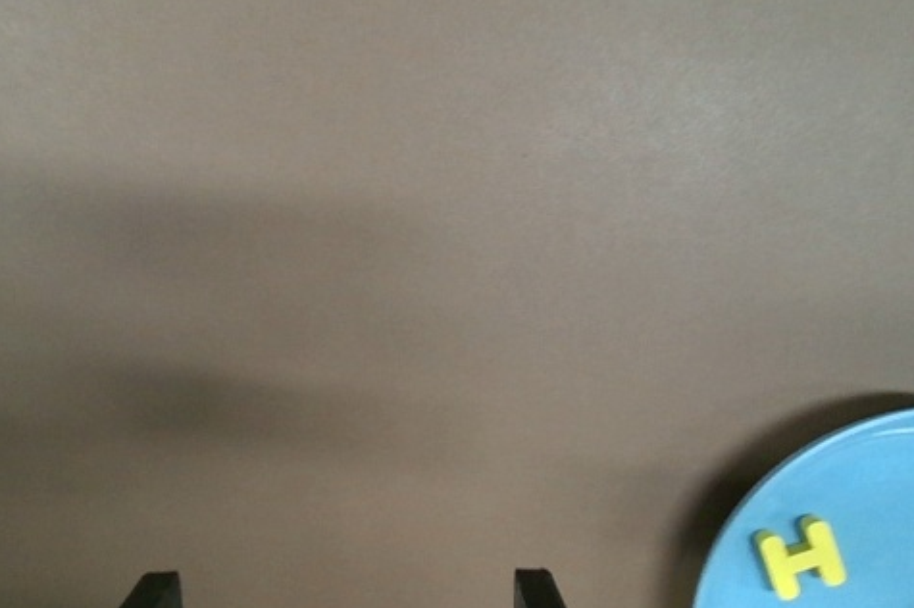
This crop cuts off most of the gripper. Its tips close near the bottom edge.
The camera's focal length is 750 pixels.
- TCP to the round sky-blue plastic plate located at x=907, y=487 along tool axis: 15 centimeters.
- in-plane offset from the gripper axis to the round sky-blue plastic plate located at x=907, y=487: Right by 23 centimeters; down by 3 centimeters.
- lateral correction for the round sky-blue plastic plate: Right.
